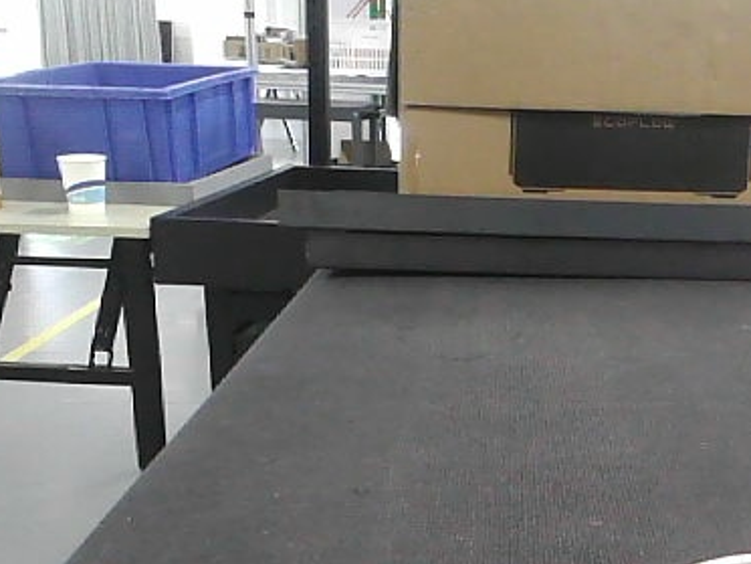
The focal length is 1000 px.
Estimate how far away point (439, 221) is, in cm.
96.0
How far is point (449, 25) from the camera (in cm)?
94.2
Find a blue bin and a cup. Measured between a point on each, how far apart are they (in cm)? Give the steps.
Blue bin: at (170, 122), depth ~ 150.7 cm
Cup: at (81, 170), depth ~ 142.6 cm
Difference in the image plane ~ 13.3 cm
Depth difference = 150.7 - 142.6 = 8.1 cm
Total distance = sqrt(difference in the image plane**2 + depth difference**2) = sqrt(13.3**2 + 8.1**2) = 15.6 cm
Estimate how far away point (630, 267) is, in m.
0.984
